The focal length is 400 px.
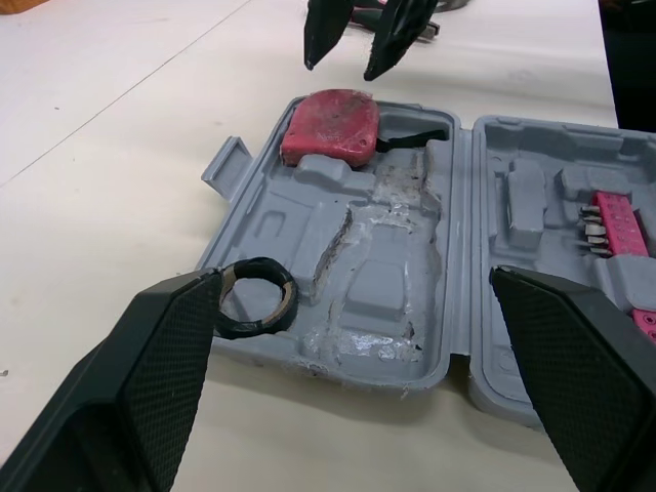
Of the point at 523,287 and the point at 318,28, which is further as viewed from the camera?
the point at 318,28

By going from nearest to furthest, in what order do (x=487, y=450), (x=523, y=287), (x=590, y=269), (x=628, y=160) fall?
(x=523, y=287) → (x=487, y=450) → (x=590, y=269) → (x=628, y=160)

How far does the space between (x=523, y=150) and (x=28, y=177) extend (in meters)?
0.353

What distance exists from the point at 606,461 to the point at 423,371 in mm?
102

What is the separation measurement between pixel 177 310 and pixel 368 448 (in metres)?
0.123

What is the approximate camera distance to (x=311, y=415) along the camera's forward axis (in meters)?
0.172

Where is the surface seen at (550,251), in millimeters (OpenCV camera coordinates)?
(119, 3, 212)

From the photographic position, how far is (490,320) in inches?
6.78

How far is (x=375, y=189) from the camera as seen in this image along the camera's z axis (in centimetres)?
24.4

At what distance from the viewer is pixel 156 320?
0.068m

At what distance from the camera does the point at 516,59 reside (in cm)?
37.6

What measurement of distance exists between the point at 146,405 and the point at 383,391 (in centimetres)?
10.5

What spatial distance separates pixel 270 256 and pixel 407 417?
10.1cm

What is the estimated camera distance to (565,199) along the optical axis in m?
0.229

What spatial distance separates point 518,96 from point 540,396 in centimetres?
31.9

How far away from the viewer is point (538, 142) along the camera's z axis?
0.851ft

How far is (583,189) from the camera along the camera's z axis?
22.3 centimetres

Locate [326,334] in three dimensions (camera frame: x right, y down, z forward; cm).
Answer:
(0.0, 4.0, 18.2)

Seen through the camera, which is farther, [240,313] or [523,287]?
[240,313]

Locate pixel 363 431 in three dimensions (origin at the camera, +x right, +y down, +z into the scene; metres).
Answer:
(0.015, 0.077, 0.167)

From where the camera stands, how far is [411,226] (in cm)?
22.3

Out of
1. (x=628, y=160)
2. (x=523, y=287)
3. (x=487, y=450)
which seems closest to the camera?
(x=523, y=287)

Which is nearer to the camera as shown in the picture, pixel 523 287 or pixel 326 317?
pixel 523 287
